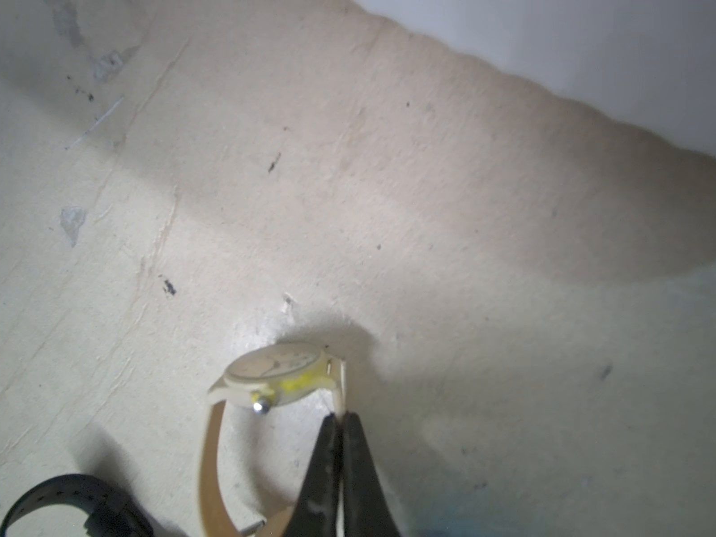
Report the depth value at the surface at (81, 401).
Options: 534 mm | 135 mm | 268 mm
135 mm

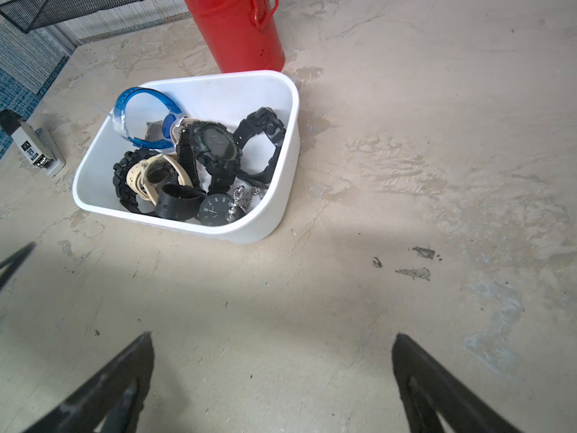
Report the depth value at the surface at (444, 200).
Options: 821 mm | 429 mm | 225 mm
225 mm

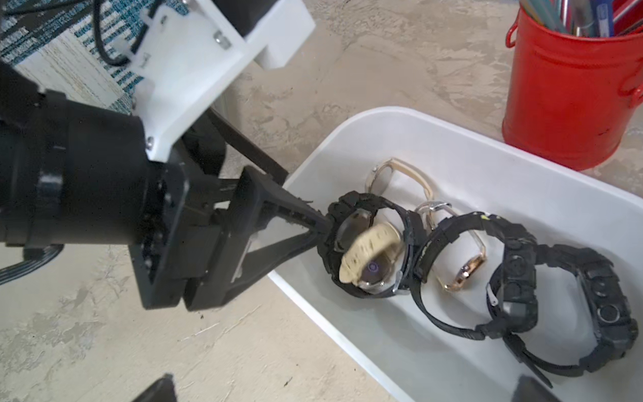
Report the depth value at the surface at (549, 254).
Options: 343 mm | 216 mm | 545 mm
216 mm

